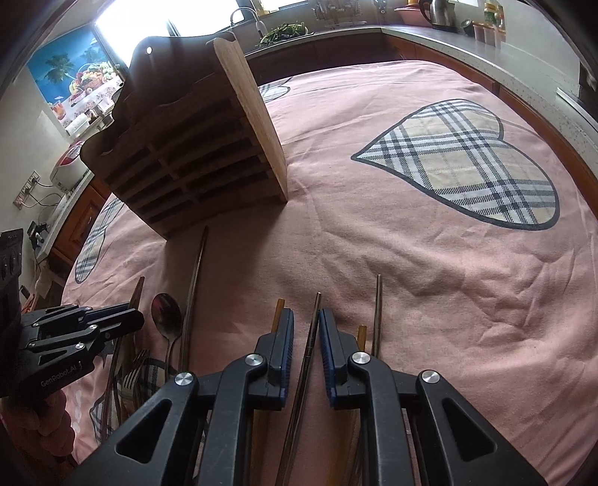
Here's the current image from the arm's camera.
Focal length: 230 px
Report the point-to-point distance between the surface at (452,241) and the surface at (212,390).
(1) 2.6 inches
(2) 3.8 inches
(3) 5.8 inches
(4) 1.7 inches
(3) 5.8 inches
The surface at (404,293) — depth?
(1) 4.6 inches
(2) 2.4 inches
(3) 0.6 inches
(4) 1.2 inches
(1) 4.6 inches
What depth does the camera see the surface at (452,241) at?
(1) 13.7 inches
(2) 4.8 inches
(3) 6.9 inches
(4) 9.7 inches
(2) 4.8 inches
Tell me the distance between the camera and the surface at (401,101).
(1) 31.4 inches
(2) 9.1 inches
(3) 16.9 inches
(4) 4.9 inches
(2) 9.1 inches
Find the distance between the surface at (212,390) and the camera.
(1) 1.3 inches
(2) 2.5 inches
(2) 2.5 inches
whether the surface at (137,280) is farther from the viewer than the surface at (222,280)
(1) No
(2) Yes
(2) Yes
